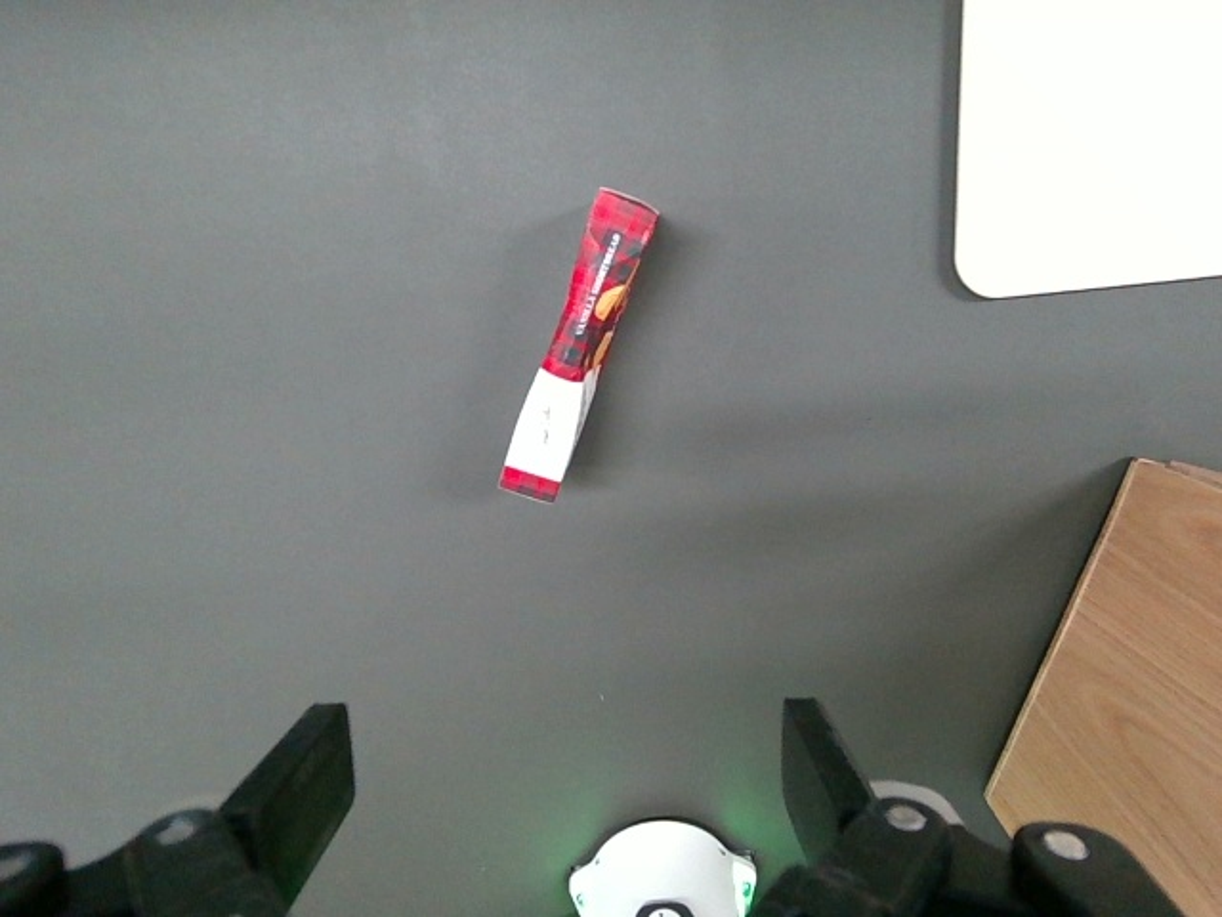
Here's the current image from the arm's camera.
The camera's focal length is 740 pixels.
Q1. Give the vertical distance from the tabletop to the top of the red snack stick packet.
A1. ~10.5 cm.

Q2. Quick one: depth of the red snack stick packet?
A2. ~46.8 cm.

